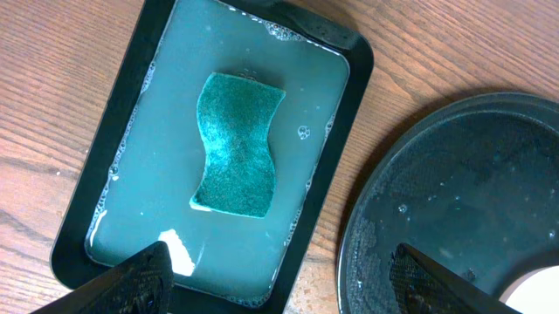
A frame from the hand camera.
Please say distance from gripper finger tip until the green tray at x=338, y=147.
Something like 17.7cm.
